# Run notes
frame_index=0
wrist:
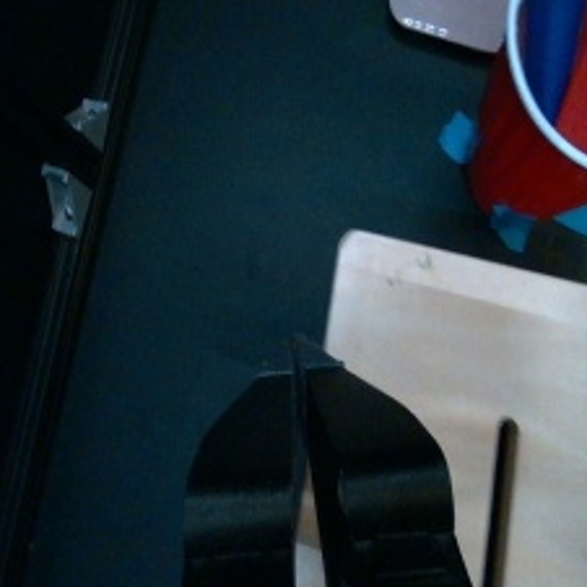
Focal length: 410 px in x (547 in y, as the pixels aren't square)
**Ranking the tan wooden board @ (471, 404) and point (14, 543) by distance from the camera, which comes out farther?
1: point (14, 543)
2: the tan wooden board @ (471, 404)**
1

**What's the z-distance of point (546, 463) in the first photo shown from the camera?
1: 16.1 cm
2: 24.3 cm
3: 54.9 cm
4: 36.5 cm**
1

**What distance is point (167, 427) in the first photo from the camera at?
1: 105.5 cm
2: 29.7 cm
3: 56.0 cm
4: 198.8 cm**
2

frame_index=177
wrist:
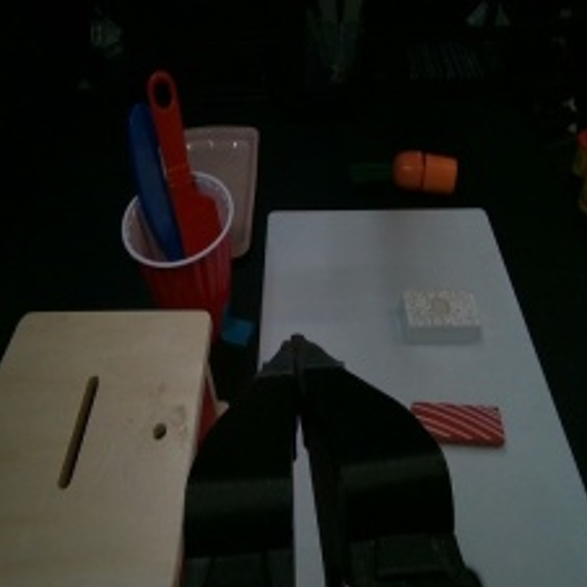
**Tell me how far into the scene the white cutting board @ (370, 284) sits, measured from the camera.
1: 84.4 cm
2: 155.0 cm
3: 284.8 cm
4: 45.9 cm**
4

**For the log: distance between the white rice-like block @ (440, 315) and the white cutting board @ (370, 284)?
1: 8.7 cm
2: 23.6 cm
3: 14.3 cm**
1

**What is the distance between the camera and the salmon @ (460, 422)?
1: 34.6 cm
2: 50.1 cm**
1

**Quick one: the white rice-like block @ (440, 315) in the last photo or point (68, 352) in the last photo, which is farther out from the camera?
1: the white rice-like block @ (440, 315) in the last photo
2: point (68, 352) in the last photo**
1

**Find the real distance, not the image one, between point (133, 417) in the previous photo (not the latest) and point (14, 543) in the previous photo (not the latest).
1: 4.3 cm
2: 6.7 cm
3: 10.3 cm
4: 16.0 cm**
3

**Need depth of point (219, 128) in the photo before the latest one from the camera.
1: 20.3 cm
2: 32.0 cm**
2

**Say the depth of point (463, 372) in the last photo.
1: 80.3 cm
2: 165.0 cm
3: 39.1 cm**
3

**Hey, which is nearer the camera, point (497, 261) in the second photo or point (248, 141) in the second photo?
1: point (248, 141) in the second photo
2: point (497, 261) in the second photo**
2

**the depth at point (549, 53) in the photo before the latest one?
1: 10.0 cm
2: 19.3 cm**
2

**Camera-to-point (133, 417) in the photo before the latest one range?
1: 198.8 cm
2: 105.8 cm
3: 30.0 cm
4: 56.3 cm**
3

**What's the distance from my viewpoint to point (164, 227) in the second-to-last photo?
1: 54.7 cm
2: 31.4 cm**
2

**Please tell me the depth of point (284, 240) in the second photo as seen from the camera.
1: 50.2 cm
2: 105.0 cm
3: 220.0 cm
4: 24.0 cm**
1

